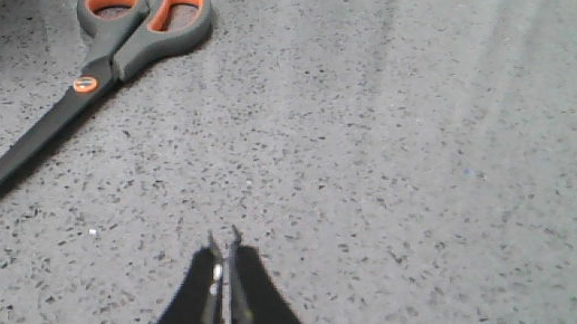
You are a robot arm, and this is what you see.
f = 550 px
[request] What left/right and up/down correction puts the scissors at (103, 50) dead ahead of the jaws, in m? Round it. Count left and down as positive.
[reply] (0.06, -0.01)
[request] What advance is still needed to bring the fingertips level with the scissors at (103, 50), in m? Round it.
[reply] 0.18
